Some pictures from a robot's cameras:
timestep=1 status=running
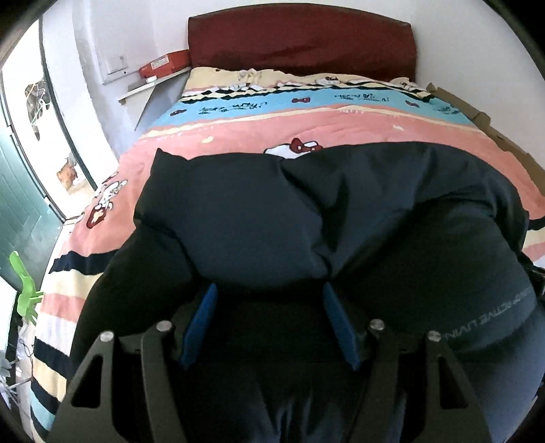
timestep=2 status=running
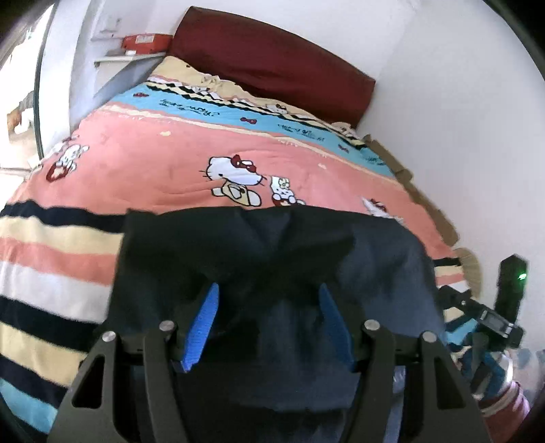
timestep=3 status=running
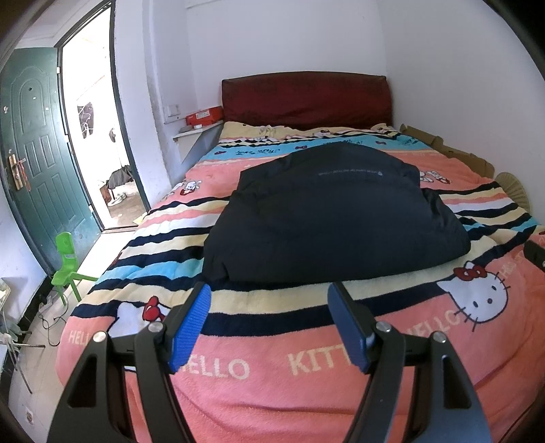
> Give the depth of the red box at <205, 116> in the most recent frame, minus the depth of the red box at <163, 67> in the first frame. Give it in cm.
62.6
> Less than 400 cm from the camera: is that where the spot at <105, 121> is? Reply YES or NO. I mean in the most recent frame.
YES
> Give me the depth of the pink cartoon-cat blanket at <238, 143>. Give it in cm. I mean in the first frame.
43.0
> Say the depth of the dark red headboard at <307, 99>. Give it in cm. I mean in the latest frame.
142.1
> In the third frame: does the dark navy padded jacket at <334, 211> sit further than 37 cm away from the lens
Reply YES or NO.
NO
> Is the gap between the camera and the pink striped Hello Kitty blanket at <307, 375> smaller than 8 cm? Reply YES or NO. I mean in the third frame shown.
NO
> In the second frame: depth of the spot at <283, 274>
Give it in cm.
14.5
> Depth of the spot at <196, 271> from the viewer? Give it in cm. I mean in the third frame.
37.1
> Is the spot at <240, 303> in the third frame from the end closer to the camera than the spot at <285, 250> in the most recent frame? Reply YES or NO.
YES
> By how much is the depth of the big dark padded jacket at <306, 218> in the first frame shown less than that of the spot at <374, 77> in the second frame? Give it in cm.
106.6
